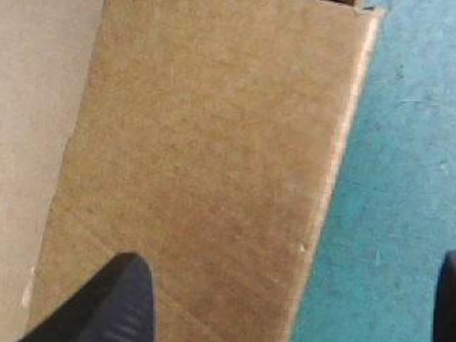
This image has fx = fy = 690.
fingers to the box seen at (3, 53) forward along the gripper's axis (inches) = 5.9
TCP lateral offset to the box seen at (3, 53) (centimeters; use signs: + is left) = 10.6
